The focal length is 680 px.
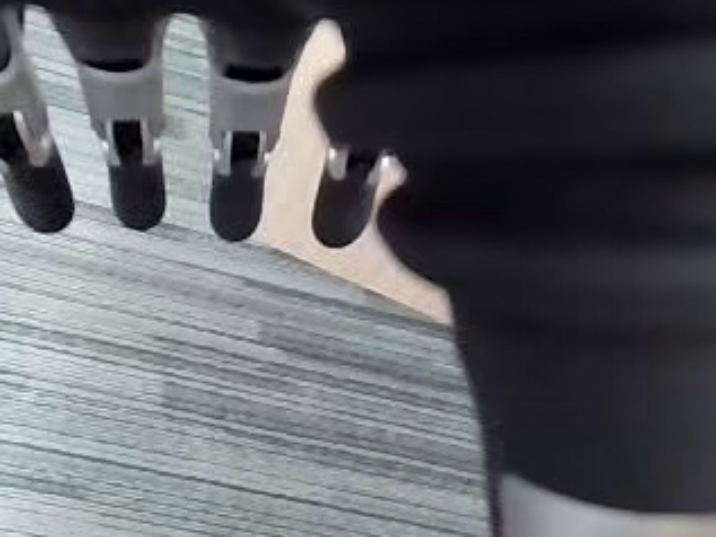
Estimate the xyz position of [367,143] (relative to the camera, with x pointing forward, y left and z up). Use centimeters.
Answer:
(5.6, 0.0, 1.0)

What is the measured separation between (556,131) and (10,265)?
558mm

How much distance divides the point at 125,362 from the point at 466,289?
49.9 centimetres

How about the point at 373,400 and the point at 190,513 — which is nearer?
the point at 190,513

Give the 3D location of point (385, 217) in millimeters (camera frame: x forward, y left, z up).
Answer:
(60, -2, 4)

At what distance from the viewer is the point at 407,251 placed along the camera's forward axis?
0.058m

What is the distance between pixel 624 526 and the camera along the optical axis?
68 mm

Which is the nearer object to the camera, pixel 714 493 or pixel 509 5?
pixel 509 5

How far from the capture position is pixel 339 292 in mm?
618

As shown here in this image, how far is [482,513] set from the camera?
21.77 inches

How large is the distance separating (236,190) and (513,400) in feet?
0.285

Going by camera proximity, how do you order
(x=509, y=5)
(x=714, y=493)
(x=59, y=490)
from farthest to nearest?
1. (x=59, y=490)
2. (x=714, y=493)
3. (x=509, y=5)

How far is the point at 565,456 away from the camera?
65 mm

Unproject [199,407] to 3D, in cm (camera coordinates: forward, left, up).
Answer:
(51.4, 12.2, -10.7)

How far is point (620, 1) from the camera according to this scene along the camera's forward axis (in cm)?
4.1

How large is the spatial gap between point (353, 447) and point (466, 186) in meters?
0.513

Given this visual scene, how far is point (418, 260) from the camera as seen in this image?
0.188 feet

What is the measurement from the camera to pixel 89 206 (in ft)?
1.890

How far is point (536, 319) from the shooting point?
54 mm

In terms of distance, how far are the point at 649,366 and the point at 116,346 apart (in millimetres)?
509

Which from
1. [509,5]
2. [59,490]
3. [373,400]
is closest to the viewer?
[509,5]

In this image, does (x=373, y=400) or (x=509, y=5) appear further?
(x=373, y=400)

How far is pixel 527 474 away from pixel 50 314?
511 mm
